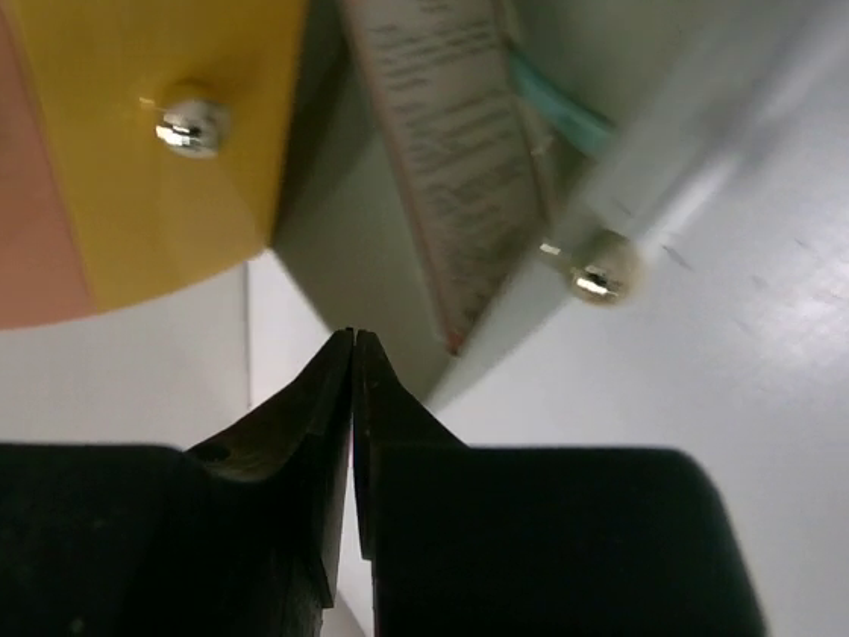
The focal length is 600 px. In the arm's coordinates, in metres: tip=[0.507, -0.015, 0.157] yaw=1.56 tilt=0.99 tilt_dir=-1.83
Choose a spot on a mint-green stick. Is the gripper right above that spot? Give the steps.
Mint-green stick: pixel (557, 99)
Spot straight below the gripper: (677, 193)
Offset right in the image ≈ -0.036 m
Offset up in the image ≈ 0.028 m
Image right, in the arm's axes = (cos(yaw), sin(yaw)) = (cos(1.56), sin(1.56)) = (0.011, 1.000)
Image up, in the arm's axes = (-sin(yaw), cos(yaw)) = (-1.000, 0.011)
Move = offset right * image right + offset up * image up = -0.036 * (0.011, 1.000) + 0.028 * (-1.000, 0.011) = (-0.028, -0.036) m
Target = tip + move = (0.507, -0.015) + (-0.028, -0.036) = (0.479, -0.051) m
Length of the move = sqrt((-0.028)^2 + (-0.036)^2) = 0.046 m
Lined up (within 0.02 m)? 0.046 >= 0.02, so no
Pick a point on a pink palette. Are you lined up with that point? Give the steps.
Pink palette: pixel (437, 122)
Spot straight below the gripper: (677, 193)
Offset right in the image ≈ -0.042 m
Offset up in the image ≈ 0.029 m
Image right, in the arm's axes = (cos(yaw), sin(yaw)) = (cos(1.56), sin(1.56)) = (0.011, 1.000)
Image up, in the arm's axes = (-sin(yaw), cos(yaw)) = (-1.000, 0.011)
Move = offset right * image right + offset up * image up = -0.042 * (0.011, 1.000) + 0.029 * (-1.000, 0.011) = (-0.029, -0.042) m
Target = tip + move = (0.507, -0.015) + (-0.029, -0.042) = (0.478, -0.057) m
Length of the move = sqrt((-0.029)^2 + (-0.042)^2) = 0.051 m
Lined up (within 0.02 m)? 0.051 >= 0.02, so no
